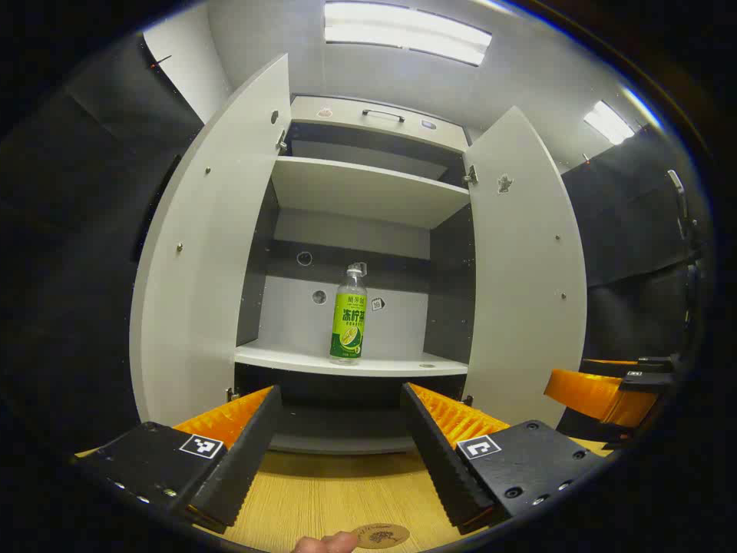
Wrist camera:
Q1. how far away is the cabinet seen at (x=345, y=192) from the camera in this shot
A1. approx. 56.2 centimeters

Q2. From this vantage point, how far off is the bottle seen at (x=349, y=319)?
A2. approx. 42.8 centimeters

Q3. is the surface at (x=475, y=437) nearer to camera compared to the surface at (x=444, y=279)
Yes or no?
A3. yes

Q4. distance the surface at (x=339, y=198) and the cabinet seen at (x=345, y=192)
A4. approx. 3.4 centimeters

Q5. What distance is there between the bottle seen at (x=349, y=319) and the surface at (x=444, y=279)?
A5. approx. 32.1 centimeters

